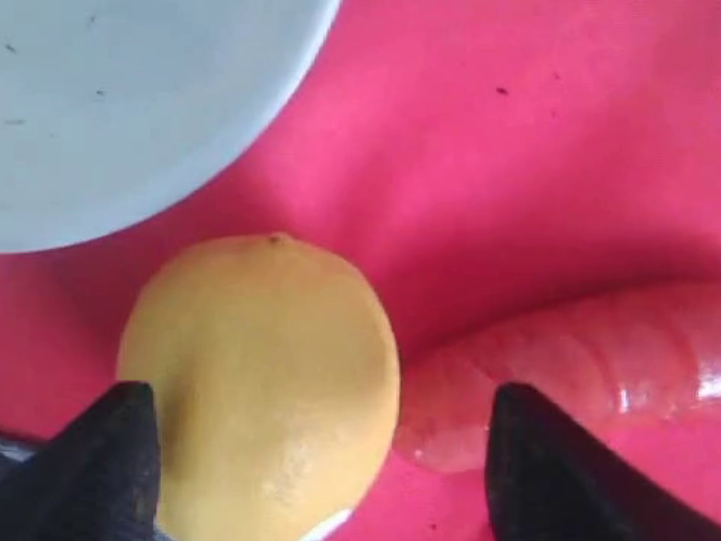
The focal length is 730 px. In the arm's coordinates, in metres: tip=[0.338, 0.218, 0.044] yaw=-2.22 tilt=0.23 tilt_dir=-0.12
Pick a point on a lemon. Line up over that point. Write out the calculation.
Lemon: pixel (256, 397)
Spot straight below the gripper: (333, 422)
Gap right in the picture ≈ -0.013 m
Gap up in the picture ≈ 0.005 m
Picture right, in the arm's axes = (cos(yaw), sin(yaw)) = (cos(-2.22), sin(-2.22)) = (-0.605, -0.797)
Picture up, in the arm's axes = (-sin(yaw), cos(yaw)) = (0.797, -0.605)
Move = gap right × picture right + gap up × picture up = -0.013 × (-0.605, -0.797) + 0.005 × (0.797, -0.605) = (0.012, 0.007) m
Target = tip + move = (0.338, 0.218) + (0.012, 0.007) = (0.350, 0.225) m
Distance to move = √(0.012² + 0.007²) = 0.014 m
Lined up already (within 0.02 m)? 0.014 < 0.02, so yes
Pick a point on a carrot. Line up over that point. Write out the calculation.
Carrot: pixel (607, 367)
Spot straight below the gripper: (333, 422)
Gap right in the picture ≈ 0.053 m
Gap up in the picture ≈ 0.003 m
Picture right, in the arm's axes = (cos(yaw), sin(yaw)) = (cos(-2.22), sin(-2.22)) = (-0.605, -0.797)
Picture up, in the arm's axes = (-sin(yaw), cos(yaw)) = (0.797, -0.605)
Move = gap right × picture right + gap up × picture up = 0.053 × (-0.605, -0.797) + 0.003 × (0.797, -0.605) = (-0.030, -0.044) m
Target = tip + move = (0.338, 0.218) + (-0.030, -0.044) = (0.308, 0.174) m
Distance to move = √((-0.030)² + (-0.044)²) = 0.053 m
Lined up already (within 0.02 m)? 0.053 ≥ 0.02, so no
